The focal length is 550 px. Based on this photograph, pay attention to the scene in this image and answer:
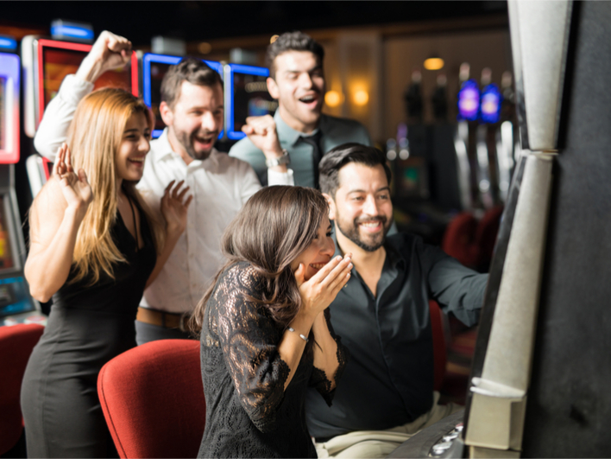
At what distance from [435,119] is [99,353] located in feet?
22.8

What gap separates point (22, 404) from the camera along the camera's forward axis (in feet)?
5.31

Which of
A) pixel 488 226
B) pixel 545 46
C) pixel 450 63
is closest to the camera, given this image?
pixel 545 46

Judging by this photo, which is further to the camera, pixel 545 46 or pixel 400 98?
pixel 400 98

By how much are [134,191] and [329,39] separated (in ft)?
23.9

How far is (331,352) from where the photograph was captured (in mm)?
1360

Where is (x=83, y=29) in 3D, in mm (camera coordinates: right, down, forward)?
(-939, -842, 2339)

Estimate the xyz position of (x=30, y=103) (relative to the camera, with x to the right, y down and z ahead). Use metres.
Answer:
(-1.12, -0.51, 2.26)

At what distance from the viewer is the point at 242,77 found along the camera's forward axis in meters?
2.69

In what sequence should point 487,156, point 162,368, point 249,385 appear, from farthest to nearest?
point 487,156
point 162,368
point 249,385

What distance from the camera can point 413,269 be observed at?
1785 millimetres

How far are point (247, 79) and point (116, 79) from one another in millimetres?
769

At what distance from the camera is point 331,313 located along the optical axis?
1.68m

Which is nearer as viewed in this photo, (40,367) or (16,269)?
(40,367)

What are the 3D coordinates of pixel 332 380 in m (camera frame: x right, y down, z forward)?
(0.07, 0.38, 1.39)

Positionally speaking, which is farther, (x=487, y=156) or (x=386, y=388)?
(x=487, y=156)

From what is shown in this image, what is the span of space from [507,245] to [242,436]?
76 cm

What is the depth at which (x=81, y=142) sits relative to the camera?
162 cm

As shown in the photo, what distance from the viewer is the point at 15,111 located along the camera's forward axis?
2.38 metres

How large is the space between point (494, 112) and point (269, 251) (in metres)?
7.04

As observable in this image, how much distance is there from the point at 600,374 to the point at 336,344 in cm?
76

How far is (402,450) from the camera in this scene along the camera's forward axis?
939 millimetres

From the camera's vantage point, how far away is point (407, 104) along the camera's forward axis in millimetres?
7515
